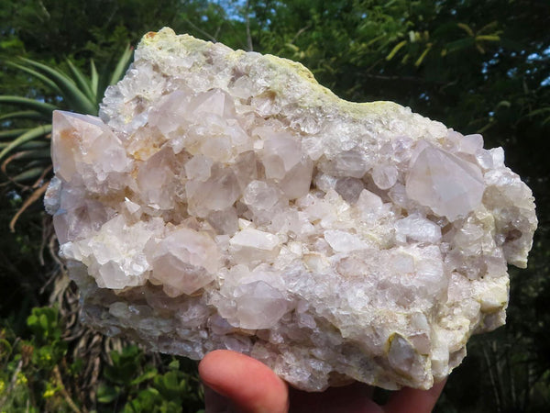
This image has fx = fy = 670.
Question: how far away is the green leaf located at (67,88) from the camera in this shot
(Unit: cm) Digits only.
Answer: 196.8

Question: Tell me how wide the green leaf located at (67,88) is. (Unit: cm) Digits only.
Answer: 5.2

